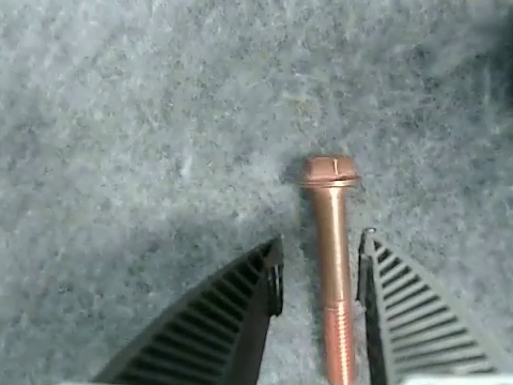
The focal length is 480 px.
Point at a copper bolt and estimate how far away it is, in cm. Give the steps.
Location: (329, 175)
Opposite edges: (326, 370), (331, 156)
Span in pixels = √((331 - 326)² + (370 - 156)²) = 214 px
Real span ≈ 6.9 cm
Distance from the camera = focal length · real span / span in pixels = 480 · 6.9 / 214 = 15.5 cm
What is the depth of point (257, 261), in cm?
12.2
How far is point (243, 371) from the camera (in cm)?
9.6
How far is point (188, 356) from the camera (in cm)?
8.8
